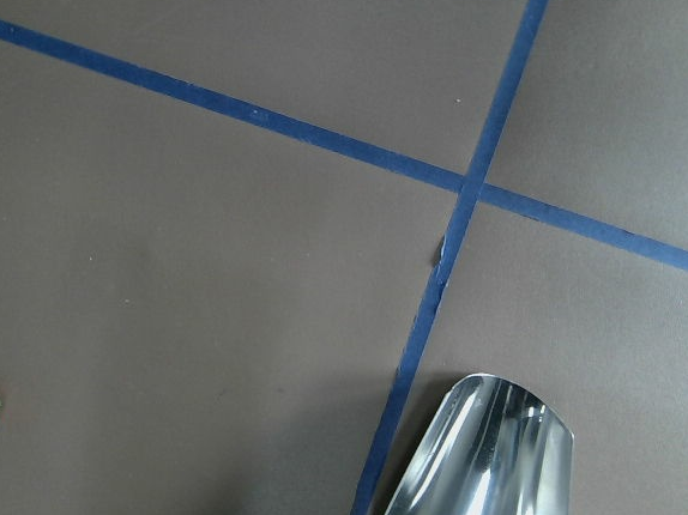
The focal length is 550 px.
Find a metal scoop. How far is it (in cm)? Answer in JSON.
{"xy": [482, 494], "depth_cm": 29.0}
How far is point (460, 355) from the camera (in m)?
0.306
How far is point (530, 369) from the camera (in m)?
0.307
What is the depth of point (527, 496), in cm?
29.0
